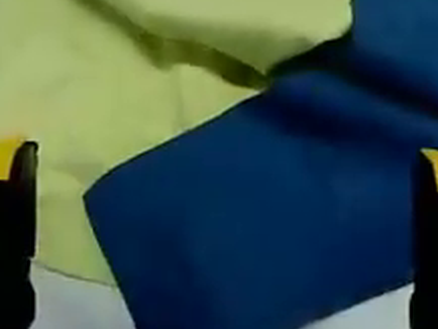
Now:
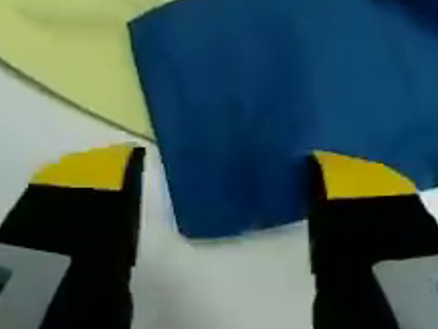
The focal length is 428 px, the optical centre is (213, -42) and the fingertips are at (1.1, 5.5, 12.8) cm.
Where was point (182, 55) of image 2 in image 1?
[132, 214]
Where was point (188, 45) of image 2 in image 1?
[136, 204]
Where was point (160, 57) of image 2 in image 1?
[114, 219]
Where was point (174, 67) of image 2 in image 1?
[127, 225]
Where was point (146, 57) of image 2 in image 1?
[101, 222]
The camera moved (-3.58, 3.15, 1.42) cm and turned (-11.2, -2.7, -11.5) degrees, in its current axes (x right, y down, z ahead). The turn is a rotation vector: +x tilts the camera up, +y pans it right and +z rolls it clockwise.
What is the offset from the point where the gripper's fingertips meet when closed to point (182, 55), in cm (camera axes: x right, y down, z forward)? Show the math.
Match in image 1: (132, 214)
Lens distortion: too large to triangulate
Depth by eye ~ 15.4 cm
Right of the camera = (x - centre x) * depth / focal length = (182 - 213) * 15.4 / 428 = -1.1 cm
Down from the camera = (y - centre y) * depth / focal length = (55 - (-42)) * 15.4 / 428 = 3.5 cm
From the fingertips = (right, down, depth) - fingertips = (-1.1, 3.5, 15.4) - (1.1, 5.5, 12.8) = (-2.2, -2.0, 2.6) cm
Is that point where the fingertips would close? no
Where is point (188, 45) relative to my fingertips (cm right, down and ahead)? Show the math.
Match in image 1: (136, 204)
Lens distortion: too large to triangulate
Depth by eye ~ 15.5 cm
Right of the camera = (x - centre x) * depth / focal length = (188 - 213) * 15.5 / 428 = -0.9 cm
Down from the camera = (y - centre y) * depth / focal length = (45 - (-42)) * 15.5 / 428 = 3.2 cm
From the fingertips = (right, down, depth) - fingertips = (-0.9, 3.2, 15.5) - (1.1, 5.5, 12.8) = (-2.0, -2.3, 2.7) cm
Is that point where the fingertips would close? no
